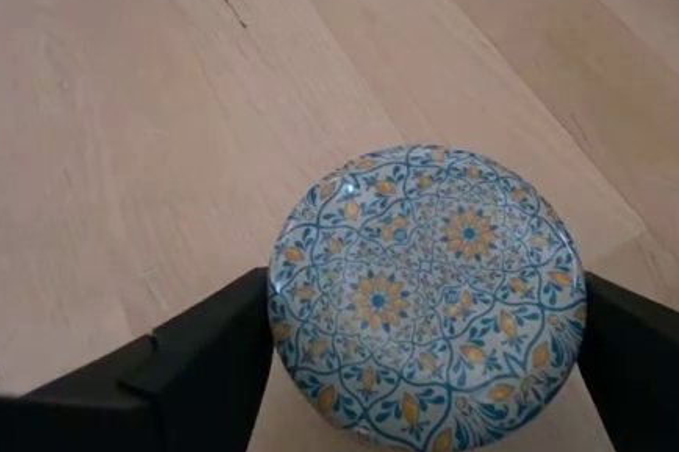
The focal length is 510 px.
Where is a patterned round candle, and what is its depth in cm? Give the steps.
Position in the image: (429, 294)
Opposite edges: (427, 146), (427, 451)
Size in the image = 451 - 146 = 305 px
Actual size: about 6.1 cm
Distance from the camera = focal length * actual size / size in the image = 510 * 6.1 / 305 = 10.2 cm
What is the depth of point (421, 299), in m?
0.10
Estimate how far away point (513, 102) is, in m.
0.17
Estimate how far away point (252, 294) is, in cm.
9.1
